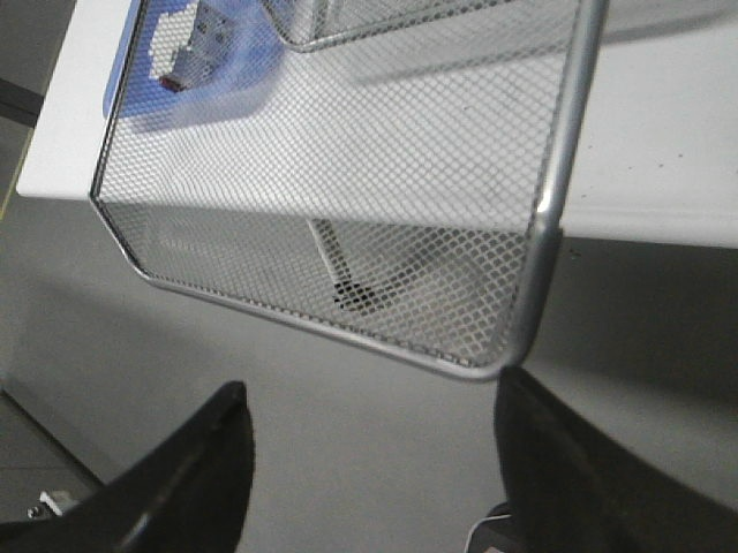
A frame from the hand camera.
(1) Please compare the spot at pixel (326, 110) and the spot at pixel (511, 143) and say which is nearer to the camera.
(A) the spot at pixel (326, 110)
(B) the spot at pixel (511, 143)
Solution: B
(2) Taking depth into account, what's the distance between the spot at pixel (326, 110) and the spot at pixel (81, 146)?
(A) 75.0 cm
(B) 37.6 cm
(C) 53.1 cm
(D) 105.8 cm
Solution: B
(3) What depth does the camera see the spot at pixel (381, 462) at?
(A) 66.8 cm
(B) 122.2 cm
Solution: B
